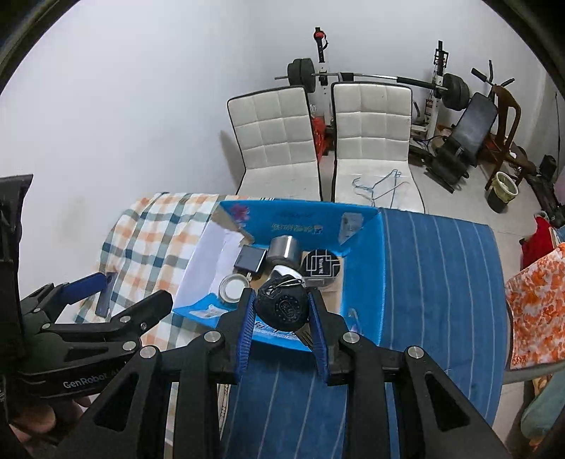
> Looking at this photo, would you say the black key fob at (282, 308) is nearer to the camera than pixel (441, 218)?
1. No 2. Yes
2.
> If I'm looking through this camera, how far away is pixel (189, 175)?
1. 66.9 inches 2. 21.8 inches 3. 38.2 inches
3.
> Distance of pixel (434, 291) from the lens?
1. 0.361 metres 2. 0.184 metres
1.
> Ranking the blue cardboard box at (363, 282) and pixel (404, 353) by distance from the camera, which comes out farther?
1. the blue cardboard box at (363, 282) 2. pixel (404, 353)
1.
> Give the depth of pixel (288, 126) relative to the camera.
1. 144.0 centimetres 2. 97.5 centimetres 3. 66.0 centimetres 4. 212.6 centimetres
2.
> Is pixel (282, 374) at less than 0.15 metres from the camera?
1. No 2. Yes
1.
